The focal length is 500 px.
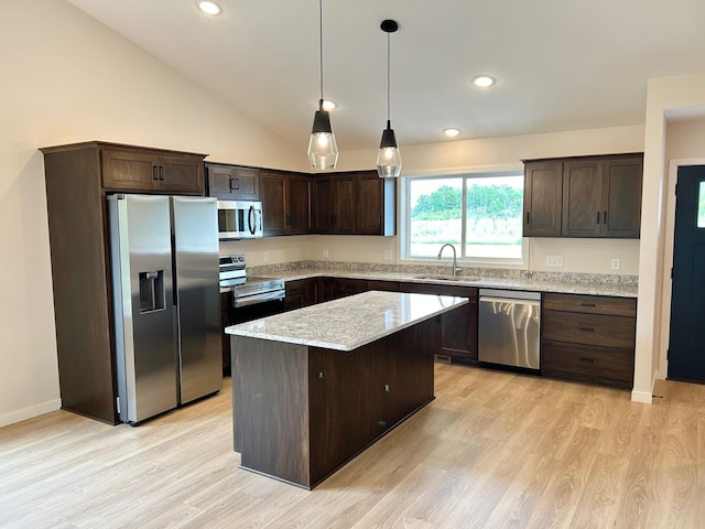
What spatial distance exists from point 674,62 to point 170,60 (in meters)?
4.21

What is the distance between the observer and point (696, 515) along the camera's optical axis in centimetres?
260

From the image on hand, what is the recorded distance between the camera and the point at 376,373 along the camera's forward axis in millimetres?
3482

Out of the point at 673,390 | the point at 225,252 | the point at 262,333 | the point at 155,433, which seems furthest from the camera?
the point at 225,252

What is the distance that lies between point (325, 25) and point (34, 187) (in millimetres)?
2586

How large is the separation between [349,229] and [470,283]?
1.72m

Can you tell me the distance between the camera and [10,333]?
12.7 ft

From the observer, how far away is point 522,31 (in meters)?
3.55

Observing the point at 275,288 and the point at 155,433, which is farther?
the point at 275,288

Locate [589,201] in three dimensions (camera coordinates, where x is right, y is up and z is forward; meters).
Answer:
(2.19, 0.58, 4.65)

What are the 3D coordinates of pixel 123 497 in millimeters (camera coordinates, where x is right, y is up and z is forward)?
(-1281, -1306, 2826)

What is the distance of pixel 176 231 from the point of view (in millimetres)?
3980

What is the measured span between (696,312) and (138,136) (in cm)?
536

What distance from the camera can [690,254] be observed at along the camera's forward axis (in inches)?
182

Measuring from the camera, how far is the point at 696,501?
2723 mm

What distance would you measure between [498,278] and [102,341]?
3860 mm

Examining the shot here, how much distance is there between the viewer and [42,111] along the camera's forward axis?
12.9ft

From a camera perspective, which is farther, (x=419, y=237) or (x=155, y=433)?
(x=419, y=237)

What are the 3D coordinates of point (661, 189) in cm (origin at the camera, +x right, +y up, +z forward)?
(258, 63, 422)

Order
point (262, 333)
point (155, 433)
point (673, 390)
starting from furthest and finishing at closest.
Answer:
point (673, 390)
point (155, 433)
point (262, 333)

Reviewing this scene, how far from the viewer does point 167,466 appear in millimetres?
3174

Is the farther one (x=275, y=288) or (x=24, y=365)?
(x=275, y=288)

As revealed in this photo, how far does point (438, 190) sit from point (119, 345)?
384cm
